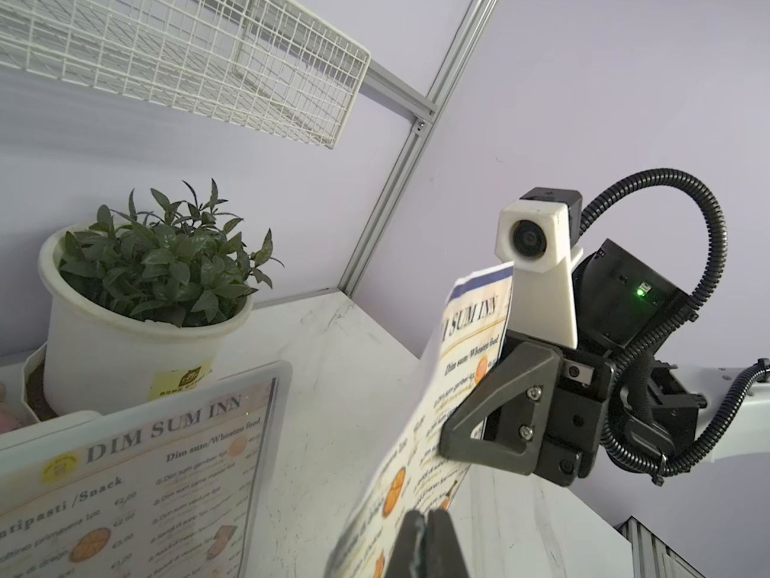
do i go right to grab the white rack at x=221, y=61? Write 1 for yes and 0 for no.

0

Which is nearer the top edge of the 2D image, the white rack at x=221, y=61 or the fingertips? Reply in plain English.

The white rack at x=221, y=61 is closer to the top edge than the fingertips.

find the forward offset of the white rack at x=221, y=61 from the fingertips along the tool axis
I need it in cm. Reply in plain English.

The forward offset of the white rack at x=221, y=61 from the gripper's fingertips along the tool axis is 38 cm.

